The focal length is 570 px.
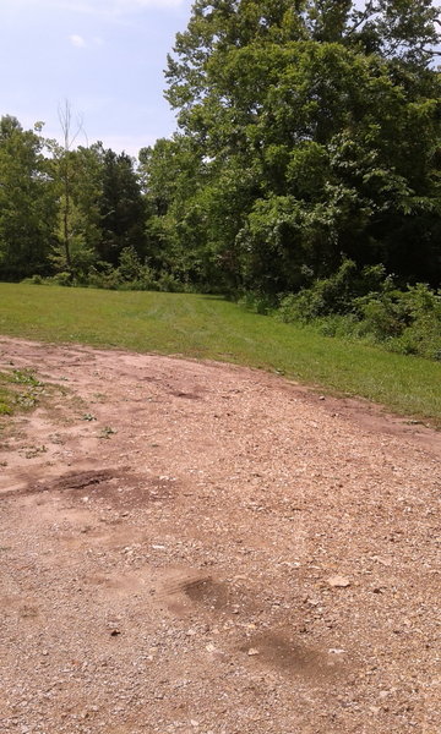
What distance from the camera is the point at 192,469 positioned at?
6266 mm

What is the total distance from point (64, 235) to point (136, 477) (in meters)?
44.9

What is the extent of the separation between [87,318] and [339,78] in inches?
576

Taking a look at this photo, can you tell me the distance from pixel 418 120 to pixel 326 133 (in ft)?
12.6

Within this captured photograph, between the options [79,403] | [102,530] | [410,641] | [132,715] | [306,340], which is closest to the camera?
[132,715]

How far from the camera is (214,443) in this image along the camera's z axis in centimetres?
728

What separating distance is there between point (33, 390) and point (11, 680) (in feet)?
21.3

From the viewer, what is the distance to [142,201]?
5553 cm

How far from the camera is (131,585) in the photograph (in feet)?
13.1

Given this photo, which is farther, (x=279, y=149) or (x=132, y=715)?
(x=279, y=149)

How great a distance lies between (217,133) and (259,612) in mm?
29771

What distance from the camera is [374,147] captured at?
77.5 ft

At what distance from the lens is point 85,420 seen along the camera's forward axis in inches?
307

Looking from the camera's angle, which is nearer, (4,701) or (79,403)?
(4,701)

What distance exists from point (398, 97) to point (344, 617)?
81.2 ft

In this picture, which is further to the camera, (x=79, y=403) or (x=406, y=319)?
(x=406, y=319)

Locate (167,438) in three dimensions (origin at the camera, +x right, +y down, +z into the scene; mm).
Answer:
(-677, 911, 7277)

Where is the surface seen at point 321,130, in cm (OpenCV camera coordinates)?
(450, -1055, 2547)

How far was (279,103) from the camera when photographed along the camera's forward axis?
2544 cm

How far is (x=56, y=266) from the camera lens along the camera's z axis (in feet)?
158

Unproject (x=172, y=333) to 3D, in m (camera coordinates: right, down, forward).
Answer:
(-1.54, -1.07, 18.19)

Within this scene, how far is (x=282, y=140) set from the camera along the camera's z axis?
2591 centimetres

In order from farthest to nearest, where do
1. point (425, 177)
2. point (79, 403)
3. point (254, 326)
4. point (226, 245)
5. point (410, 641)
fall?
point (226, 245) → point (425, 177) → point (254, 326) → point (79, 403) → point (410, 641)
